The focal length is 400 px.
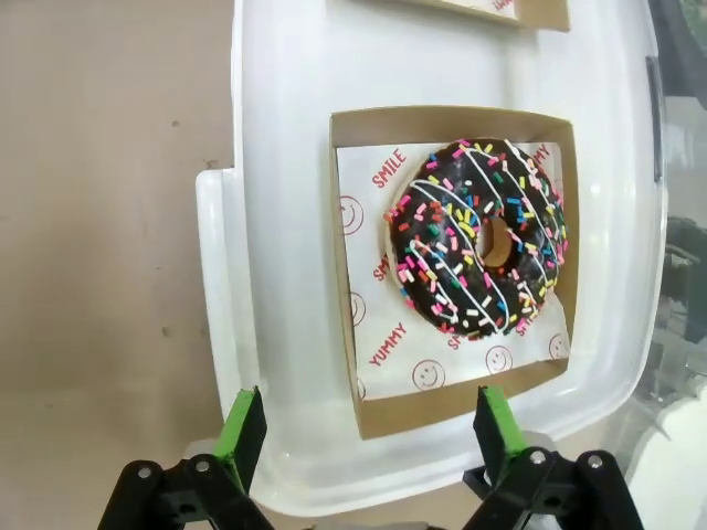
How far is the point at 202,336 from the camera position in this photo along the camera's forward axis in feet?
0.603

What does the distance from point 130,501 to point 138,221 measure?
0.131m

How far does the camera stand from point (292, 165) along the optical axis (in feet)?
0.625

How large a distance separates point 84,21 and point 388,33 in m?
0.159

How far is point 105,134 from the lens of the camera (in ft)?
0.516

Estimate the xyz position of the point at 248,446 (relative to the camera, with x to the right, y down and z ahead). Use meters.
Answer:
(-0.030, 0.051, 0.113)

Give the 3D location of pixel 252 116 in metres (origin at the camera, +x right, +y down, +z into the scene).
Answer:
(-0.044, -0.076, 0.175)

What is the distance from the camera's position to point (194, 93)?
0.160 m

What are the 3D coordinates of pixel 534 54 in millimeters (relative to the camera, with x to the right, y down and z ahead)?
(116, -139, 206)

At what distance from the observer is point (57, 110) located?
0.150 m

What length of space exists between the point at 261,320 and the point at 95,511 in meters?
0.178

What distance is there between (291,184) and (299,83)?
5.1 cm

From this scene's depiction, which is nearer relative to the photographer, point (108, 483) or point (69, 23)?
point (69, 23)

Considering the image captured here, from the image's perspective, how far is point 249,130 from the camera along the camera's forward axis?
17.6 cm

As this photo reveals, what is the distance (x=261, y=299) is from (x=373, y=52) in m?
0.140

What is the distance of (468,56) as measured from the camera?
0.647 ft

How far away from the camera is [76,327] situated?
0.172 meters

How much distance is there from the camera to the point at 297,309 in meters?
0.205

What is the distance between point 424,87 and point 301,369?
164 mm
